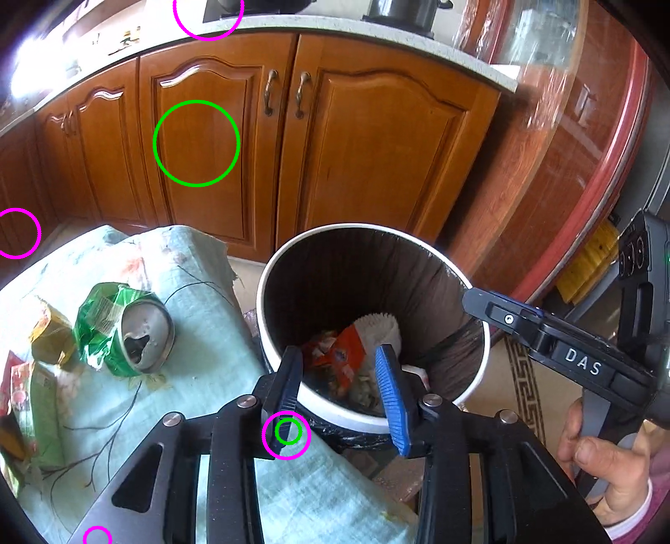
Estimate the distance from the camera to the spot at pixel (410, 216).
~66.2 centimetres
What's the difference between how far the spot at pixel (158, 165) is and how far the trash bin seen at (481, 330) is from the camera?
~35.7 centimetres
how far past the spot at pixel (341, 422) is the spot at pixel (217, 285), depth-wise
~8.9 centimetres
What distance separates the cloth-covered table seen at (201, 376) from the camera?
~15.9 centimetres
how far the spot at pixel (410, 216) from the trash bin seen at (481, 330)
~50.5 centimetres
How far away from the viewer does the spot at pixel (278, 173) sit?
~60.1 centimetres
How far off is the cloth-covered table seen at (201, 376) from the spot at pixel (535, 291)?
~48.1 centimetres
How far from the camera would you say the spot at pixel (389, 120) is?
~48.4 centimetres
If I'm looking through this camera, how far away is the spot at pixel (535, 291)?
~35.4 centimetres
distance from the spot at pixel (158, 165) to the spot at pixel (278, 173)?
~38.8 centimetres
